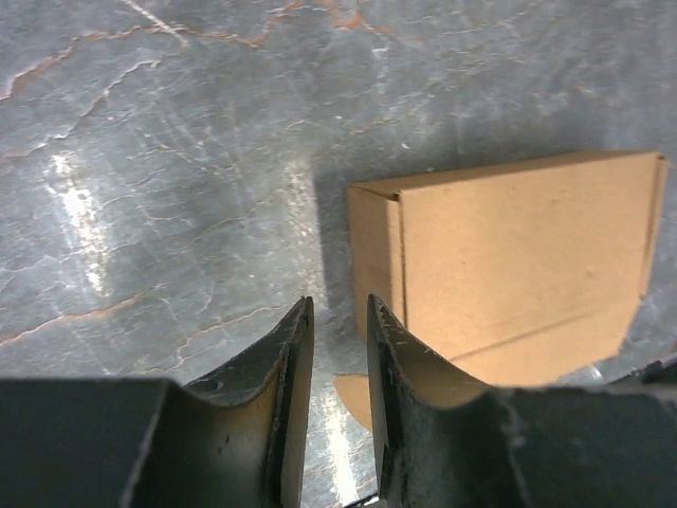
Would the point at (267, 348) be farther from the viewpoint than the point at (374, 59)?
A: No
B: Yes
=> A
What's the depth to the point at (209, 18)?
A: 17.7 centimetres
B: 49.5 centimetres
C: 29.6 centimetres
D: 10.6 centimetres
=> A
What's the depth of the point at (559, 350) in this frame?
A: 43.2 centimetres
B: 14.1 centimetres
C: 24.7 centimetres
D: 75.5 centimetres
=> C
Need depth of the point at (202, 57) from the camera.
A: 11.3 centimetres
B: 17.9 centimetres
C: 28.5 centimetres
=> B
Find the depth of the point at (454, 375).
A: 8.1 centimetres
B: 17.0 centimetres
=> A
What's the distance from my viewpoint to the point at (249, 231)?
A: 20.7 centimetres
B: 35.3 centimetres
=> A
What's the spatial distance between the point at (559, 350) and the point at (202, 57)?
A: 24.8 centimetres
B: 67.6 centimetres
C: 40.9 centimetres
=> A
